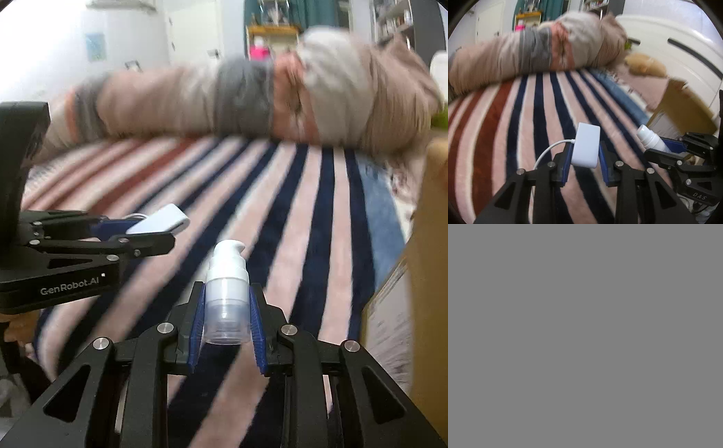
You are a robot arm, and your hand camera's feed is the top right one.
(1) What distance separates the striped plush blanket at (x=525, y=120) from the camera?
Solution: 23.8 cm
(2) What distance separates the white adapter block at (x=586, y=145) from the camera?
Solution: 11.0 cm
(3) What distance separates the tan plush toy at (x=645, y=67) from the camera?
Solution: 40.9 cm
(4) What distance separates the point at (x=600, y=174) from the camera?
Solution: 17.5 cm
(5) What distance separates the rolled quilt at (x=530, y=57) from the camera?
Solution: 35.5 cm
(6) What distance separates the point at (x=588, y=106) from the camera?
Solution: 31.8 cm
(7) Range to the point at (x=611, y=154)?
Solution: 9.6 cm
